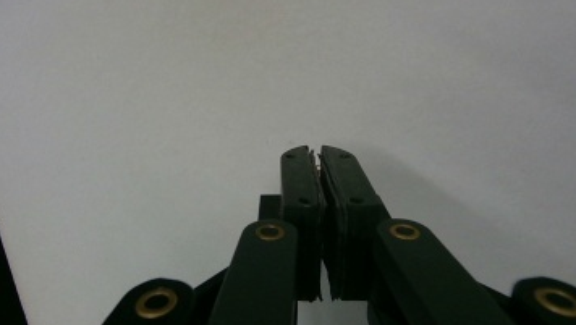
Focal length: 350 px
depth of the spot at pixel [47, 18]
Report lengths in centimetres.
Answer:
21.6 cm.
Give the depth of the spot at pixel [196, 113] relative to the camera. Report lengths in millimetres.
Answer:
148 mm.
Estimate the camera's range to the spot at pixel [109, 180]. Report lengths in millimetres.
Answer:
144 mm.
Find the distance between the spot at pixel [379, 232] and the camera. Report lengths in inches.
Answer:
2.7 in.
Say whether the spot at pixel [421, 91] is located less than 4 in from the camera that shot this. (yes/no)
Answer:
No.
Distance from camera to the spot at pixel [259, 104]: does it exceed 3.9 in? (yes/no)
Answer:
Yes.
